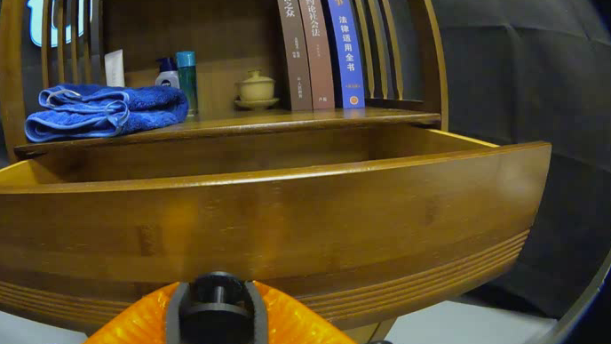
Q1. How far back from the lens is the drawer seen at 230,222?
(a) 5.4 in
(b) 3.3 in
A1. (a) 5.4 in

Q2. The point at 209,190 nearer to the lens than the point at 13,110?
(a) No
(b) Yes
A2. (b) Yes

Q3. Seen from the camera, which is farther off, the small lidded pot seen at 257,89 or the countertop seen at 319,117?
(a) the countertop
(b) the small lidded pot
A3. (b) the small lidded pot

Q4. how much deeper in the frame is the point at 313,14 than the point at 418,186
(a) 1.0 in
(b) 10.6 in
(c) 4.9 in
(d) 2.2 in
A4. (b) 10.6 in

Q5. Estimate how far from the lens the cabinet seen at 212,9 is.
(a) 20.4 in
(b) 10.6 in
A5. (a) 20.4 in

Q6. How far is the cabinet seen at 212,9 away from the countertop seen at 319,117?
(a) 17.3 in
(b) 10.4 in
(c) 28.7 in
(d) 6.3 in
A6. (a) 17.3 in

Q7. How much distance separates the camera from the point at 180,232?
(a) 5.2 in
(b) 10.4 in
A7. (a) 5.2 in

